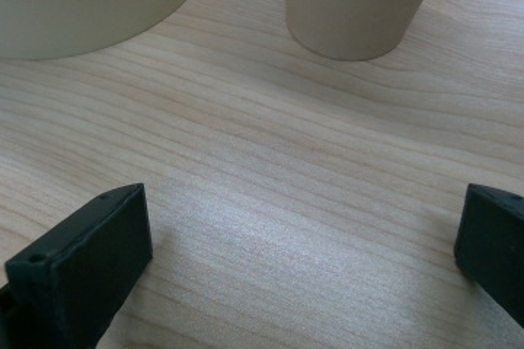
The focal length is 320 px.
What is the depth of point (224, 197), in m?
0.11
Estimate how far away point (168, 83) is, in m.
0.13
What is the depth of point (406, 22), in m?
0.12
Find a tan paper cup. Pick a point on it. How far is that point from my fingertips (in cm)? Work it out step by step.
Where the fingertips would meet: pixel (299, 192), depth ≈ 11.2 cm
Tan paper cup: pixel (348, 29), depth ≈ 12.0 cm
Forward = object depth − fingertip depth = 12.0 − 11.2 = 0.8 cm
Right of the fingertips ≈ 1.9 cm
Down from the fingertips ≈ -6.1 cm
Straight-line distance = √(forward² + right² + down²) = √(0.8² + 1.9² + (-6.1)²) = 6.4 cm
